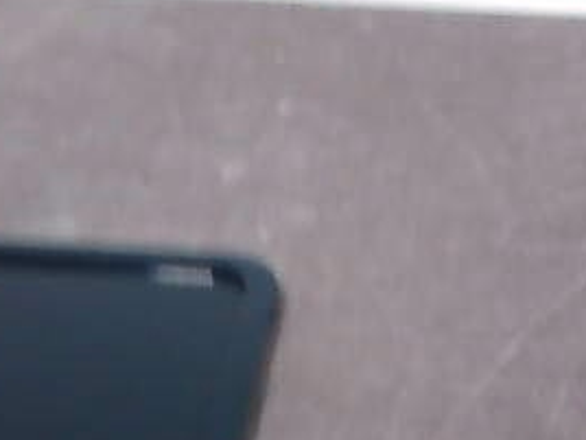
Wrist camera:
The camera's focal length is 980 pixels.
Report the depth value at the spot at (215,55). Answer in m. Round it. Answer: 0.62 meters.
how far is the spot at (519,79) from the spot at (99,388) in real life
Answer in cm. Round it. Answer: 36 centimeters.
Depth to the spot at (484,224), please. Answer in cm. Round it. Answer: 44 centimeters.
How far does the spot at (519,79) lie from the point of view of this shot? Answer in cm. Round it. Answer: 59 centimeters.
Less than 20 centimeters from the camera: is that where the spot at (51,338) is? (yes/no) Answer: No.
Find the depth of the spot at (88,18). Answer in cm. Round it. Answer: 68 centimeters.
